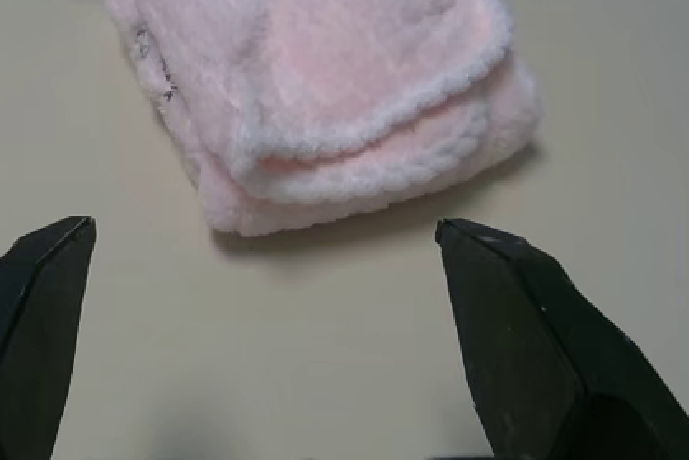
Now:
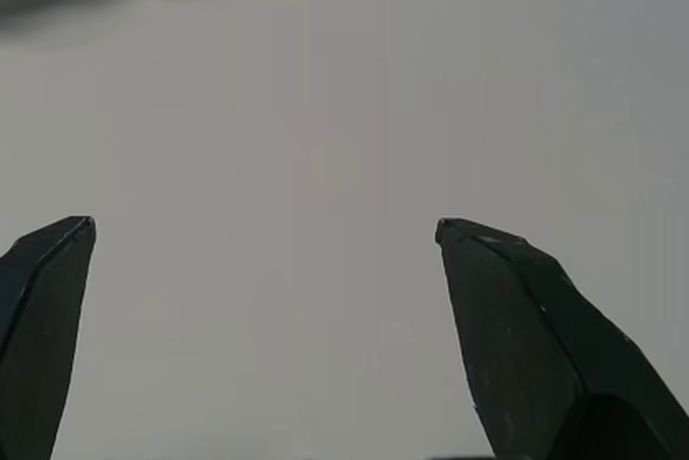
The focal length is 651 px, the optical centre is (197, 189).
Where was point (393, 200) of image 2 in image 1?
hidden
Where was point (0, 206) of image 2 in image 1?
[7, 79]
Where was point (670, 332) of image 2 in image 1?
[653, 189]
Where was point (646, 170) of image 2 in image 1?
[631, 49]
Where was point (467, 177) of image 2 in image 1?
hidden
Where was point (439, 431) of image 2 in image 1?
hidden
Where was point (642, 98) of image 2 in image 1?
out of view
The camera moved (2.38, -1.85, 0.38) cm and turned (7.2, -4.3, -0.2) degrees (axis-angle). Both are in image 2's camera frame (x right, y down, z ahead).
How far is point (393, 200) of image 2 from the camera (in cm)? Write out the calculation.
Same point in image 1: hidden, so can't triangulate
Depth ~ 26.1 cm
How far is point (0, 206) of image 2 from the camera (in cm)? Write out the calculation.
Same point in image 1: (7, 79)
Lens distortion: small
Corrected for the turn = (7, 79) rotated by (-7.2, 4.3, 0.2) degrees = (61, 163)
Disparity in x = 61 - 0 = 61 px
Pixels from centre = 61 - 197 = -136 px
Depth = (focal length * move right - pixels from centre * move ahead) / disparity = (651 * 2.38 - (-136) * 0.38) / 61 = (1549.38 - (-51.68)) / 61 = 1601.06 / 61 = 26.2 cm
